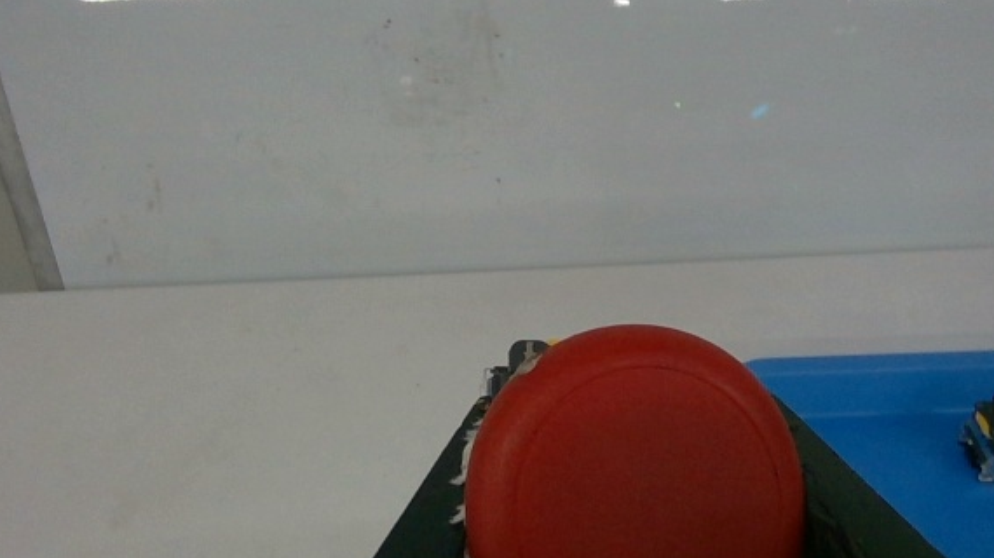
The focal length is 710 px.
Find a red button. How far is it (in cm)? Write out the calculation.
Location: (637, 496)
Opposite edges: (466, 494), (803, 494)
Size in the image = 803 − 466 = 337 px
Physical size ≈ 3.4 cm
Distance from the camera = focal length × physical size / size in the image = 710 × 3.4 / 337 = 7.2 cm
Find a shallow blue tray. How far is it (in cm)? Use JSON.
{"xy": [888, 410], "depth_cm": 42.6}
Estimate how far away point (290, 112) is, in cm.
51.4
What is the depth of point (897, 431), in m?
0.415
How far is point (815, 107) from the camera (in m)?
0.527
